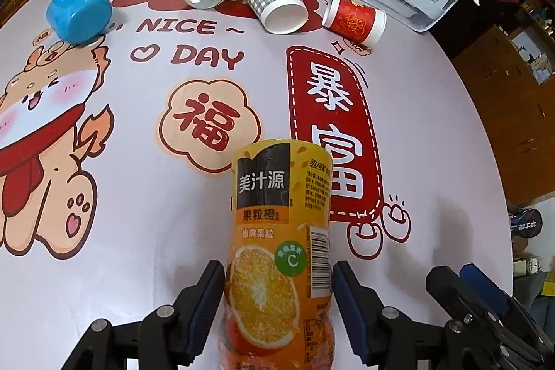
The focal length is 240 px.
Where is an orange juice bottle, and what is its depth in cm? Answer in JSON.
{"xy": [281, 253], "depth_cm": 10.1}
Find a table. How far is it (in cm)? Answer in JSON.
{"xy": [431, 107], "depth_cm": 30.2}
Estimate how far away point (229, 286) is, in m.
0.107
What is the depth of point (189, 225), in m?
0.149
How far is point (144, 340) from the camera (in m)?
0.060
